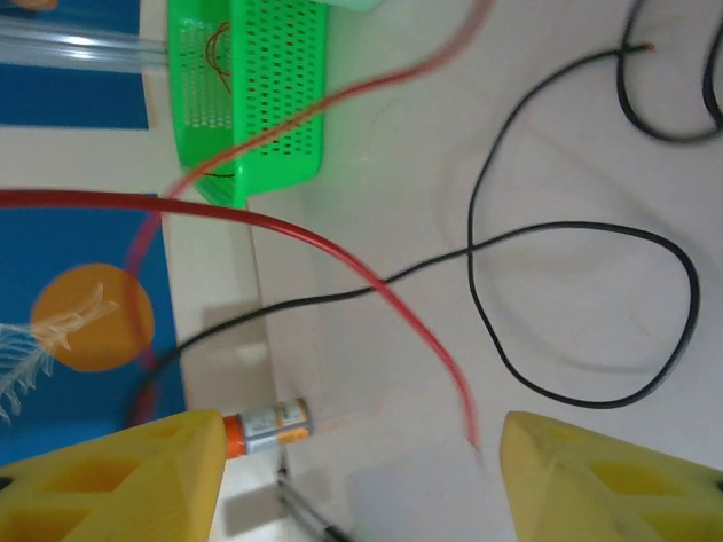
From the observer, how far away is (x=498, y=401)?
10.98 inches

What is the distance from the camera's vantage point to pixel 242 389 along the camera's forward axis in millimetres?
756

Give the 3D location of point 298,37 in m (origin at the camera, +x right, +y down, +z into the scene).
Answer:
(-0.055, -0.205, 0.392)

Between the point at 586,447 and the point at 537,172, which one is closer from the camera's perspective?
the point at 586,447

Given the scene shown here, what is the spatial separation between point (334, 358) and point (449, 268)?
0.756 feet

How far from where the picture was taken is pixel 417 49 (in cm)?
30.9

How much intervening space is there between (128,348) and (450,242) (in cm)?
58.2

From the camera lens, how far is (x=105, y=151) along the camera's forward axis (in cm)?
70.7

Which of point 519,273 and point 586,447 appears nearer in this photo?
point 586,447

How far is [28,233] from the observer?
2.113ft

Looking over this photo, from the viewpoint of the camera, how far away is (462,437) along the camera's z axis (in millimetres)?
314

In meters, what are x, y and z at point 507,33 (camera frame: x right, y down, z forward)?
(0.078, -0.128, 0.241)

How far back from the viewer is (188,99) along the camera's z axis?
2.175ft

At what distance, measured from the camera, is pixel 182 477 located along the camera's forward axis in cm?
7.4

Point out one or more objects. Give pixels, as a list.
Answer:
- red cable (337,256)
- black cable (589,232)

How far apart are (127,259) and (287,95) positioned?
444 mm

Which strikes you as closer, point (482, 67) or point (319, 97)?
point (482, 67)

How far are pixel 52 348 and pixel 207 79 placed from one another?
453 mm
